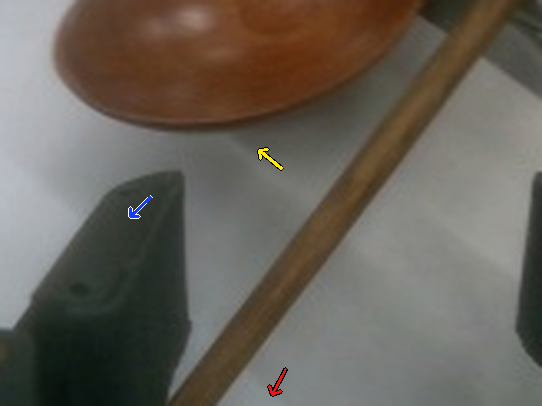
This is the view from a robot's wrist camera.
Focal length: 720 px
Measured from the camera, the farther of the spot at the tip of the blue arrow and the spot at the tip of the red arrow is the spot at the tip of the red arrow.
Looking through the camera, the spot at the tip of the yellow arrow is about 130 mm away.
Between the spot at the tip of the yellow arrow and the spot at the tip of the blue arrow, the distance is 49 mm.
